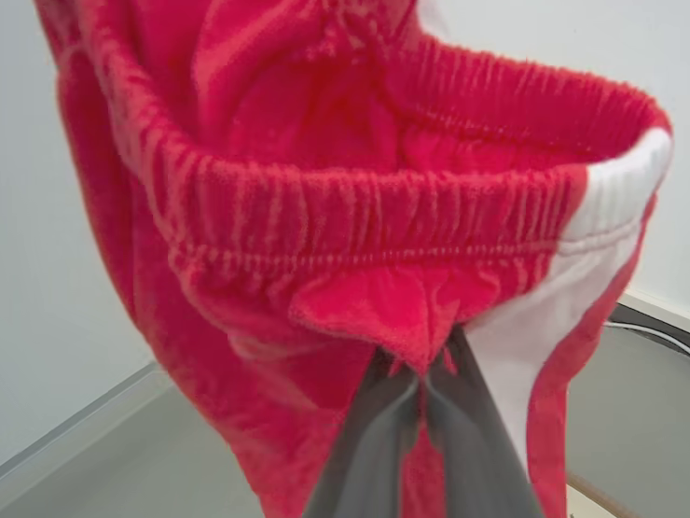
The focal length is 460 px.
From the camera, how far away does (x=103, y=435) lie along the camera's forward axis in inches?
25.00

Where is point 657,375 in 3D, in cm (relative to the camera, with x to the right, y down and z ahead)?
(43.4, 16.2, 58.2)

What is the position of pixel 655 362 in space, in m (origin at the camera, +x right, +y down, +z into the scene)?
(0.430, 0.143, 0.582)

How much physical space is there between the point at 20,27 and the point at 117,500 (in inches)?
20.10

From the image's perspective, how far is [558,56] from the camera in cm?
53.5

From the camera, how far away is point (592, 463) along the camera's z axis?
1.691ft

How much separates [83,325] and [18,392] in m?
0.112

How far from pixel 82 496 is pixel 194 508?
0.459 feet

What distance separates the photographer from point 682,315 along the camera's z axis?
1.759 ft

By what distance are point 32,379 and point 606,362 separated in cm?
74.7

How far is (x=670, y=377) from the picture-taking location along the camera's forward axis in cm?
56.7

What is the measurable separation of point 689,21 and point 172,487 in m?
0.764

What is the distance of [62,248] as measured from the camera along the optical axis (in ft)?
1.723

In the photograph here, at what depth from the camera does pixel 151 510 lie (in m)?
0.557

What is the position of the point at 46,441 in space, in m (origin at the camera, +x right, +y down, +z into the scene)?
(-0.383, 0.236, 0.626)

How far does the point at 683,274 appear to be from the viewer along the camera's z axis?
0.514 meters

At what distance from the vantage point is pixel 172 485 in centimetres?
57.8
